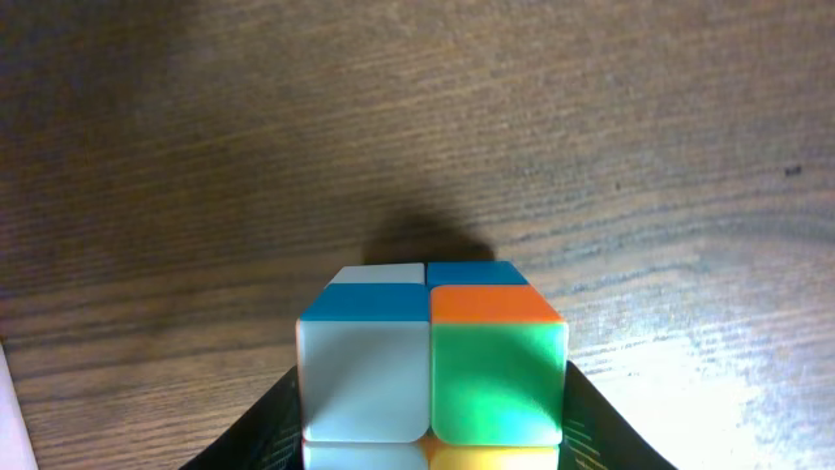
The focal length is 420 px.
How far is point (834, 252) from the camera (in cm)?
12.6
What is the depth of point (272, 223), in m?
0.131
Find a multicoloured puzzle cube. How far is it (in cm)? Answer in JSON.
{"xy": [433, 340], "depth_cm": 8.1}
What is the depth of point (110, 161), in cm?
13.2
